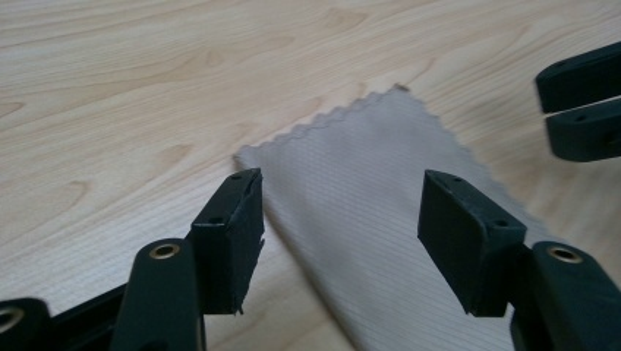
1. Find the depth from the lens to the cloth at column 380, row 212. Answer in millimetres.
165 mm.
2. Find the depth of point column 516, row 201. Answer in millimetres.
180 mm.
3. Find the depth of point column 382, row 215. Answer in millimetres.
165 mm.
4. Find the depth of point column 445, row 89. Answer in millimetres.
218 mm.
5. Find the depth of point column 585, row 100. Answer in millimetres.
148 mm.
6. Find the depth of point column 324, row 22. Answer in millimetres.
238 mm.
